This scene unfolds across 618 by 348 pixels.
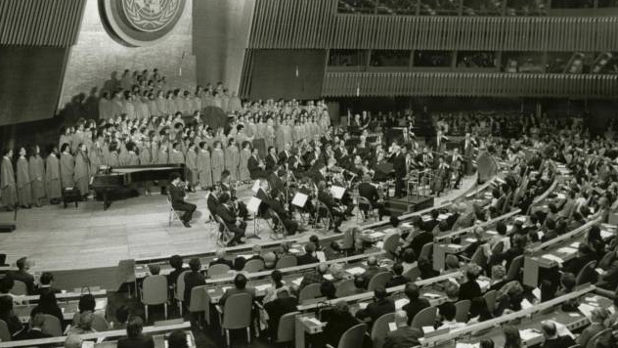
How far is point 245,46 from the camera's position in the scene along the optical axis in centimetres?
2573

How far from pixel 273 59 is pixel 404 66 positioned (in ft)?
18.1

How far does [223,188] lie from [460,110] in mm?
18246

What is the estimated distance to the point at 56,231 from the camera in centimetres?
1345

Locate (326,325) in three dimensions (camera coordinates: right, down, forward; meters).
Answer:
(0.18, 1.62, 7.61)

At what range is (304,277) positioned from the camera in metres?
9.17

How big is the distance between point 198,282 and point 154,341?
206 cm

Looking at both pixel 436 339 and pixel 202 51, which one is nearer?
pixel 436 339

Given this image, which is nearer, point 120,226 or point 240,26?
point 120,226

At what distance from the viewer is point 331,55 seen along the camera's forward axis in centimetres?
2812

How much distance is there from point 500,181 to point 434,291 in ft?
27.1

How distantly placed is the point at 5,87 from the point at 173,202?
20.9ft

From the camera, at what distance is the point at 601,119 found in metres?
28.2

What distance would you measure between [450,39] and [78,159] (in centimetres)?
1673

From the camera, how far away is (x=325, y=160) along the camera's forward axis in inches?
616

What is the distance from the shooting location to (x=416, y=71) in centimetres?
2842

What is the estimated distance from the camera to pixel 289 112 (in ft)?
72.9

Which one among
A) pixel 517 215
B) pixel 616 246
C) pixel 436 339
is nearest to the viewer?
pixel 436 339

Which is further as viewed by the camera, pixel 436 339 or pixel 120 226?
pixel 120 226

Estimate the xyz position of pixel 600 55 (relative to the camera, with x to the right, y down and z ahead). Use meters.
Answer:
(11.25, -4.58, 27.12)

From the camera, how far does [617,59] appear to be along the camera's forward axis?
26.9 meters

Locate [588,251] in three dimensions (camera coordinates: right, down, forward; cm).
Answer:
(383, 107, 969)

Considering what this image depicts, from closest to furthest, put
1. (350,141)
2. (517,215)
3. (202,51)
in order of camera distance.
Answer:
(517,215) → (350,141) → (202,51)
